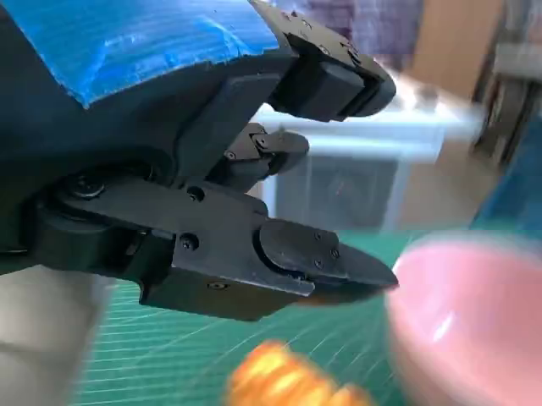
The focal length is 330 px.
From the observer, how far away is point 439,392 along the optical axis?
0.617ft

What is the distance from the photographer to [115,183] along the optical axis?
0.063m

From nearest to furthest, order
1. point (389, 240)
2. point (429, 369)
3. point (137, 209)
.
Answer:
point (137, 209) → point (429, 369) → point (389, 240)

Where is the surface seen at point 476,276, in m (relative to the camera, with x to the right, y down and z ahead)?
(0.191, 0.066, 0.304)

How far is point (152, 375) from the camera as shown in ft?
0.883

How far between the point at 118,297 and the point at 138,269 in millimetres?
311

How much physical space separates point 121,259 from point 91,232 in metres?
0.012

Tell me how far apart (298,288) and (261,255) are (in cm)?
1.2

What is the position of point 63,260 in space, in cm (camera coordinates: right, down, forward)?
(-3.9, 1.1, 6.3)

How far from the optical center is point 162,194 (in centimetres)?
6.8

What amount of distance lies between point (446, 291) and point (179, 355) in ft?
0.816

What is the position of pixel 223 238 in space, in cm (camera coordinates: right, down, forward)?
(-1.0, 0.7, 7.3)

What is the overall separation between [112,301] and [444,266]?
1.064 feet

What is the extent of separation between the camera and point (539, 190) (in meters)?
0.727

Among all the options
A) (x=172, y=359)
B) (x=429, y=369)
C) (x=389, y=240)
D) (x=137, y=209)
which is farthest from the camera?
(x=389, y=240)

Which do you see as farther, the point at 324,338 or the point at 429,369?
the point at 324,338

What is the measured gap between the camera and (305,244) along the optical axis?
9.0cm

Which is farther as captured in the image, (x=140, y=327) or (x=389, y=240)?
(x=389, y=240)

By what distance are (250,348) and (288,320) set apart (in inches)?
2.00

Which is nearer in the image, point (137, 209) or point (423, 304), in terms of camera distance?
point (137, 209)

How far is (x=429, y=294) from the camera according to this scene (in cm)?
30.0

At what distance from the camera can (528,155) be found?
2.456ft

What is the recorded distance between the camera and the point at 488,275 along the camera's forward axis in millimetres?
301
